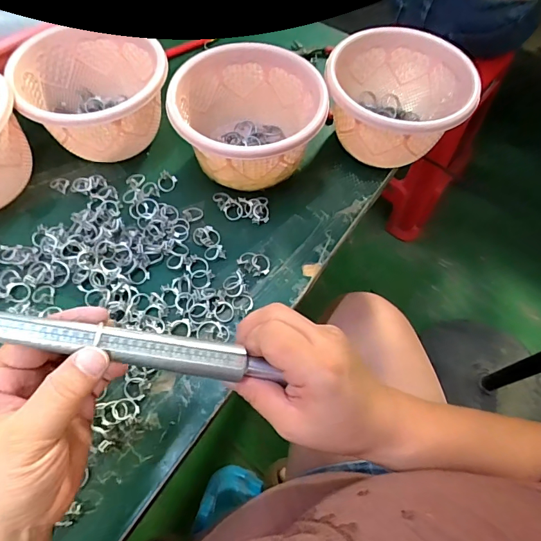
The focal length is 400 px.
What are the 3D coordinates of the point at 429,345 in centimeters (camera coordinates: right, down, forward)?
(46.2, 21.8, 116.3)

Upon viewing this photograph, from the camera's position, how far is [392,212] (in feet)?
4.033

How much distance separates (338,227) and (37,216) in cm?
31.2

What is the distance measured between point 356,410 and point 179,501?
84.8cm

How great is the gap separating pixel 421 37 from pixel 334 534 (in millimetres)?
454

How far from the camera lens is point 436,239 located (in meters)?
1.220

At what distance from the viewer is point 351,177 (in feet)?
1.450

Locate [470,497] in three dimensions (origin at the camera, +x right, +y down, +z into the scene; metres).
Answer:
(0.100, 0.114, 0.200)

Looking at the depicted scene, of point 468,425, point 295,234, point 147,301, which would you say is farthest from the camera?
point 295,234

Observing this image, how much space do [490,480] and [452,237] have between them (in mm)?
1109

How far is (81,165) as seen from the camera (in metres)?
0.447

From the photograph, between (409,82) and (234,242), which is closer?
(234,242)

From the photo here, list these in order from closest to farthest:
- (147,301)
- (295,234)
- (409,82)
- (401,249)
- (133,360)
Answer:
1. (133,360)
2. (147,301)
3. (295,234)
4. (409,82)
5. (401,249)

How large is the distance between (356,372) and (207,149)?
23.8cm

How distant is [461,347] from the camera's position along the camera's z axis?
111.3cm

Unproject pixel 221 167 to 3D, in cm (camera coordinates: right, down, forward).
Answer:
(-4.7, -9.8, 38.0)

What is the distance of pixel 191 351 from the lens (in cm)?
23.7

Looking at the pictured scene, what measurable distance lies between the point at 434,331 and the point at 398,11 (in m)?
0.834

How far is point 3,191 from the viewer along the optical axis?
0.391 m

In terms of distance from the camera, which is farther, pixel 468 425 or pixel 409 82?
pixel 409 82

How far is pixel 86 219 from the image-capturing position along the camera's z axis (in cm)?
39.6

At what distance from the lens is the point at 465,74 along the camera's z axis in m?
0.396
